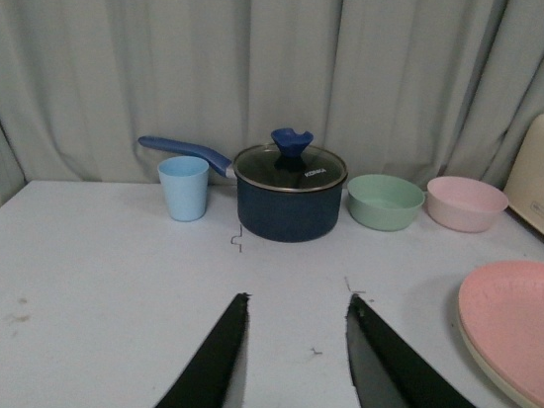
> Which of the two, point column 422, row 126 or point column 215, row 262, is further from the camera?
Point column 422, row 126.
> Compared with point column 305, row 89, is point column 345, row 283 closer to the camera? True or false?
True.
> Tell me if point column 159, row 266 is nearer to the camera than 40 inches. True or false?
True.
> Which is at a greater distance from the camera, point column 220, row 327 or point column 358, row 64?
Point column 358, row 64.
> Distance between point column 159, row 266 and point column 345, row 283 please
9.7 inches.
